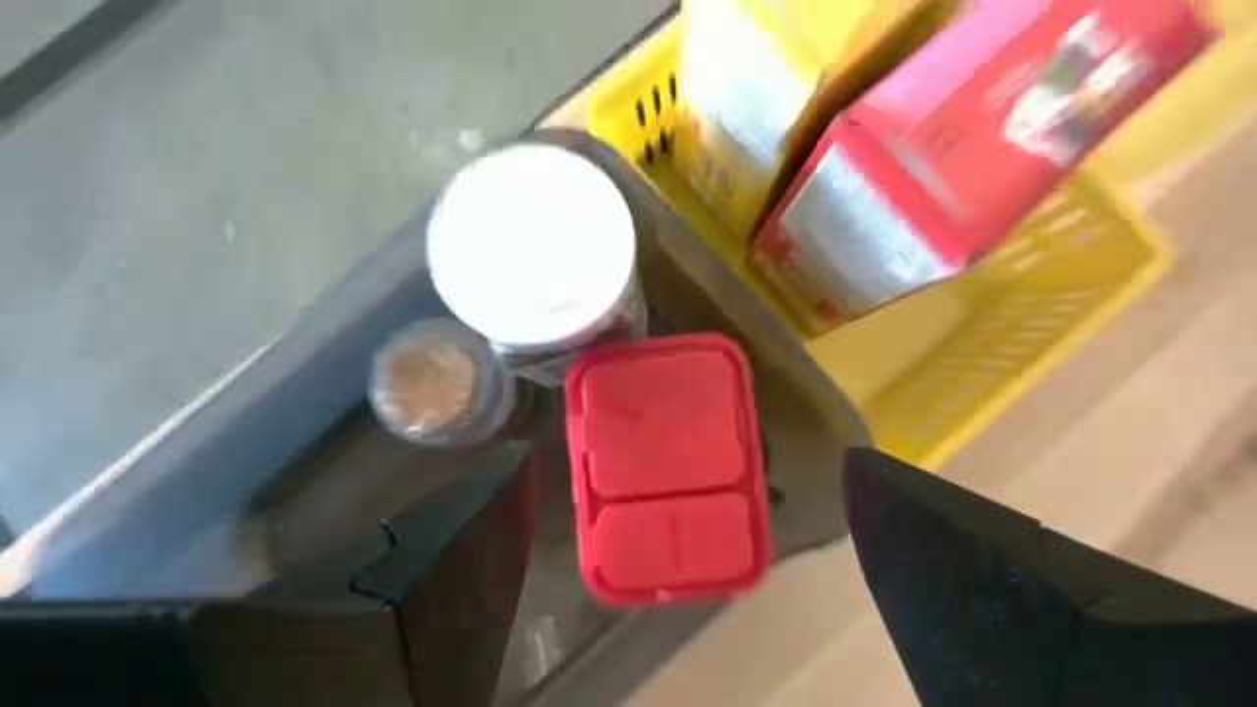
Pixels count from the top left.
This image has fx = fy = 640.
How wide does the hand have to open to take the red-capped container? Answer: 49 mm
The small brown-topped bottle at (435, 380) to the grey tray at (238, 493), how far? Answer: 107 mm
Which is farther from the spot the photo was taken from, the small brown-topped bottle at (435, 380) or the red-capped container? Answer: the small brown-topped bottle
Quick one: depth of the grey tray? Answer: 232 mm
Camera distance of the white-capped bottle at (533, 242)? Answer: 139 mm
